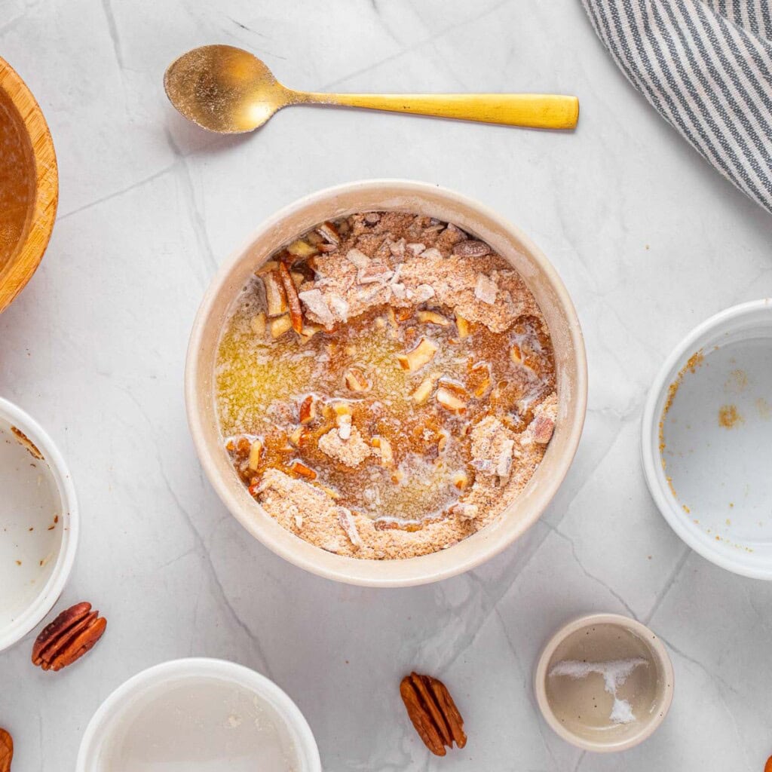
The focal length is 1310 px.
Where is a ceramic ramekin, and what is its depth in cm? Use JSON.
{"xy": [470, 223], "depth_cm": 41.4}
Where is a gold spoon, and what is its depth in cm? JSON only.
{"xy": [259, 95], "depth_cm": 44.3}
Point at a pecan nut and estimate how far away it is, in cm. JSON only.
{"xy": [432, 712], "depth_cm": 44.1}
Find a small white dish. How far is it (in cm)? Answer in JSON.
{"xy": [605, 683], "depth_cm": 44.7}
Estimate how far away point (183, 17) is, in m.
0.445
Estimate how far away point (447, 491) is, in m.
0.425
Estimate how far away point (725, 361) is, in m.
0.443
